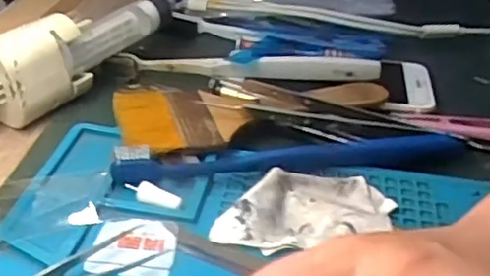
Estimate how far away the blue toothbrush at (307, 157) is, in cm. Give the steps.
Edges: (109, 173), (463, 146)
True size parallel to the image plane ≈ 18.9 cm
Apparent size = √((463 - 109)² + (173 - 146)²) = 355 px
Focal length ≈ 640 px
Distance from the camera = focal length · true size / apparent size = 640 · 18.9 / 355 = 34.1 cm
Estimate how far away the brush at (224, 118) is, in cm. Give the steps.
Edges: (111, 100), (386, 98)
True size parallel to the image plane ≈ 16.4 cm
Apparent size = √((386 - 111)² + (100 - 98)²) = 275 px
Distance from the camera = focal length · true size / apparent size = 640 · 16.4 / 275 = 38.2 cm
